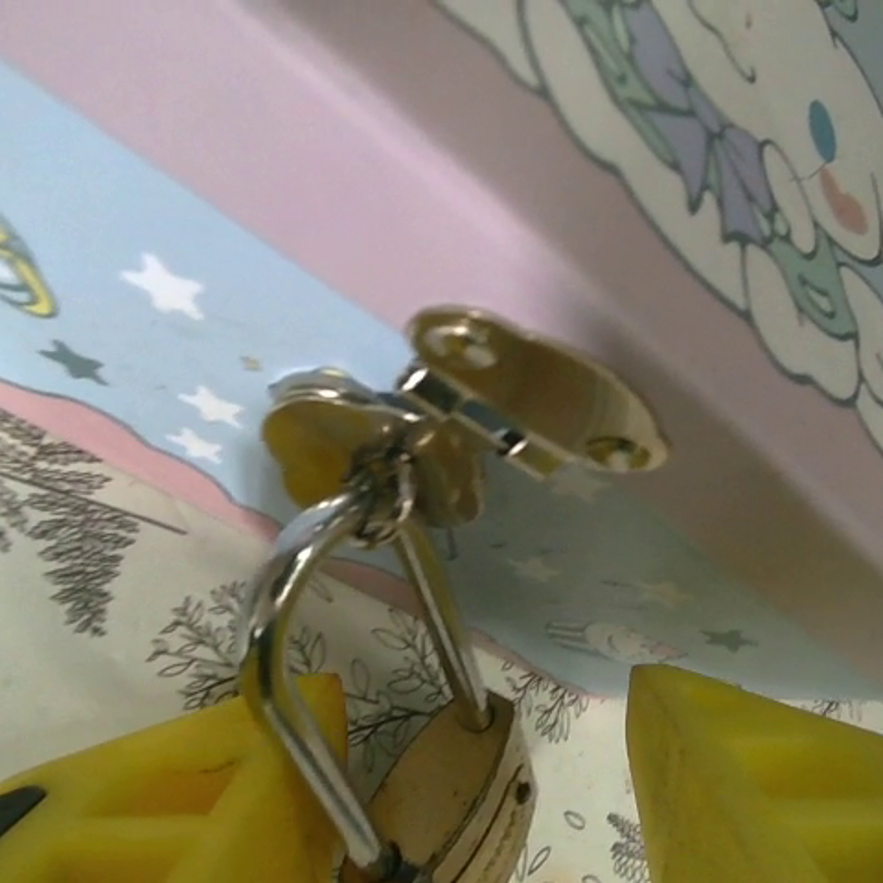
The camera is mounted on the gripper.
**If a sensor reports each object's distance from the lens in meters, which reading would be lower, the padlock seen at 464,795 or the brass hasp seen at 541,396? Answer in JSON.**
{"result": "the brass hasp"}

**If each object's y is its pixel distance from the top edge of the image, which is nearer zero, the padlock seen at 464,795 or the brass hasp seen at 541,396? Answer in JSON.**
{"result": "the brass hasp"}

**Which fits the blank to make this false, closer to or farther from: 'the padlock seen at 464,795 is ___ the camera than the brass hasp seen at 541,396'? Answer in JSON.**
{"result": "closer to"}

